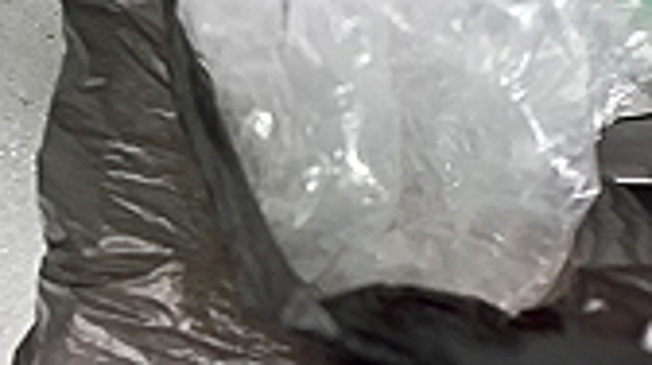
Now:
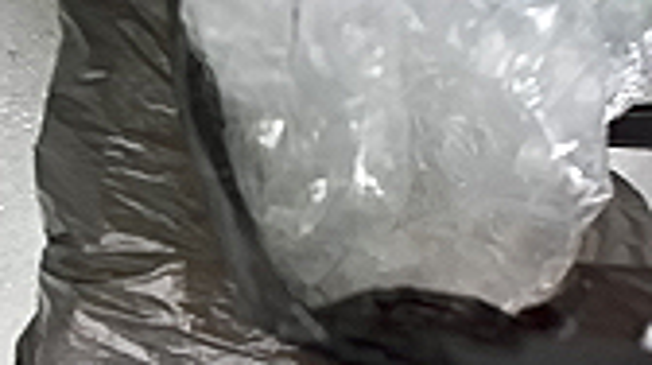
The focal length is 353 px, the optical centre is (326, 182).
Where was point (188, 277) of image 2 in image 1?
[185, 278]
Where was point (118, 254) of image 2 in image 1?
[116, 256]
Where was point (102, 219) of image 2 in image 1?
[102, 222]
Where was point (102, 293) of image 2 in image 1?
[101, 297]
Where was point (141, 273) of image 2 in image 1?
[139, 275]
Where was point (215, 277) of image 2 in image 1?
[214, 277]
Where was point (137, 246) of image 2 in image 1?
[136, 248]
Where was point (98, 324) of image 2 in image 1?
[97, 328]
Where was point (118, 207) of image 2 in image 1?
[118, 211]
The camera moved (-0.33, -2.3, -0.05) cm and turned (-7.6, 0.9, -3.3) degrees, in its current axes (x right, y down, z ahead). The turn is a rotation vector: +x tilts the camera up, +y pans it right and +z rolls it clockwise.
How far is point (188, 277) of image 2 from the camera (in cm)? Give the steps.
Same point in image 1: (185, 278)
Lens distortion: small
Corrected for the turn = (185, 278) rotated by (7.6, -0.9, 3.3) degrees = (178, 221)
Disparity in y = 221 - 277 = -56 px
Pixels from centre = 221 - 182 = 39 px
Depth = (focal length · move down - pixels from centre · move ahead) / disparity = (353 · (-2.3) - 39 · (-0.05)) / (-56) = (-811.9 - (-1.95)) / (-56) = -809.95 / (-56) = 14.5 cm
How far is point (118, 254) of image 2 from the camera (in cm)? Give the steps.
Same point in image 1: (116, 256)
Lens distortion: small
Corrected for the turn = (116, 256) rotated by (7.6, -0.9, 3.3) degrees = (109, 196)
Disparity in y = 196 - 254 = -58 px
Pixels from centre = 196 - 182 = 14 px
Depth = (focal length · move down - pixels from centre · move ahead) / disparity = (353 · (-2.3) - 14 · (-0.05)) / (-58) = (-811.9 - (-0.7)) / (-58) = -811.2 / (-58) = 14.0 cm
